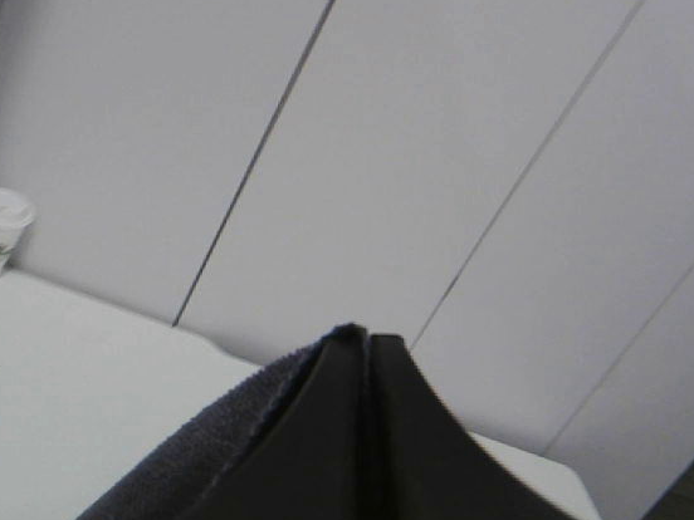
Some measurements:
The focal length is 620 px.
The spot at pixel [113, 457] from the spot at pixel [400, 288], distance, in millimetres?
Approximately 511mm.
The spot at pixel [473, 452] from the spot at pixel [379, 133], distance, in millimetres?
Approximately 892mm.
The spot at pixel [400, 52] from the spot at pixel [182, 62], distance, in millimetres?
Approximately 314mm.
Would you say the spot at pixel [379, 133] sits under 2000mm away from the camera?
Yep.
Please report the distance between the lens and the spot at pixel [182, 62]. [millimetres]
Approximately 883mm.
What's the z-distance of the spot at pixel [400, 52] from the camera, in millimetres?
Approximately 887mm.
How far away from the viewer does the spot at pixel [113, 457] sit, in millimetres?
Approximately 815mm.
